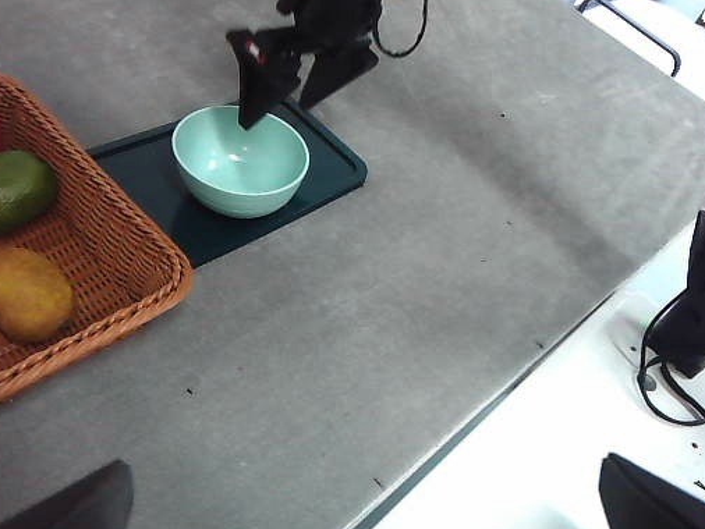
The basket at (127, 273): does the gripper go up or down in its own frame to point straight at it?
Down.
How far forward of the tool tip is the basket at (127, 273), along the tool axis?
37.4 cm.
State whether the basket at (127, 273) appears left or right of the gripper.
Left.
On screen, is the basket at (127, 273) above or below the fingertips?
Above.
